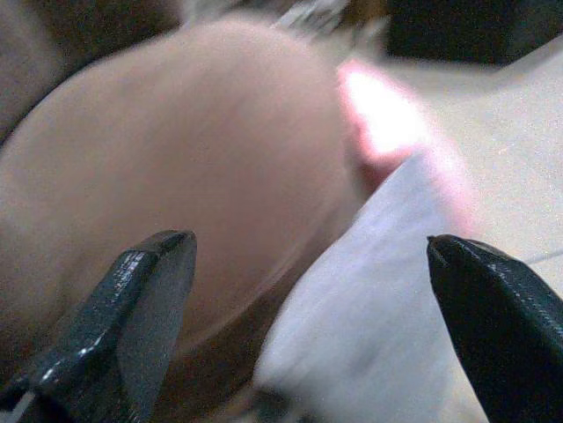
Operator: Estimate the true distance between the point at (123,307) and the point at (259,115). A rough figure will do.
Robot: 37 centimetres
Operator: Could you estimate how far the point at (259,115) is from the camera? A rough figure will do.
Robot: 41 centimetres
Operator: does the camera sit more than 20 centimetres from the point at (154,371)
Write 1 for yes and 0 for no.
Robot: 0
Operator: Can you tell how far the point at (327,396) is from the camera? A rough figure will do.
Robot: 29 centimetres
